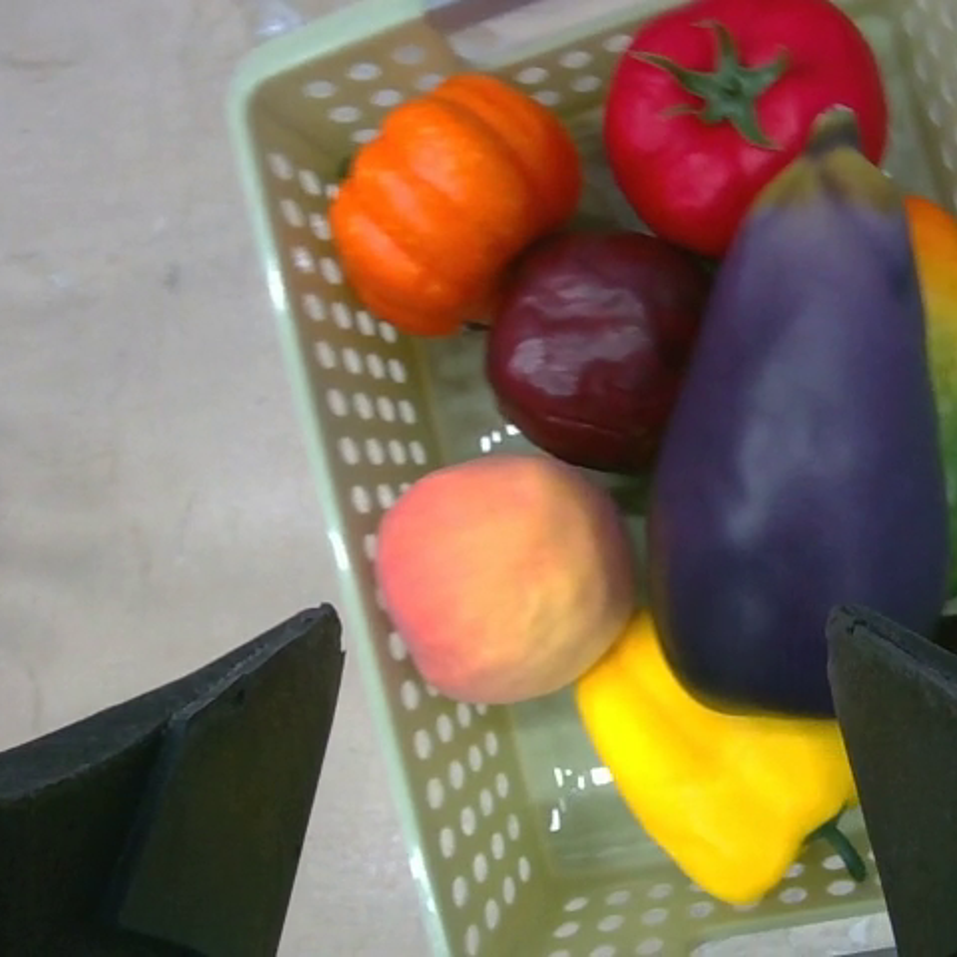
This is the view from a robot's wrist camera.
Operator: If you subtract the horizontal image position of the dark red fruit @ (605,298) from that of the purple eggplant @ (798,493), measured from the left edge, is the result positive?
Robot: yes
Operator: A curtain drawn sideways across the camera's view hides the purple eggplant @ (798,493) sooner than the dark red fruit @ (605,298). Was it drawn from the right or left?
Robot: right
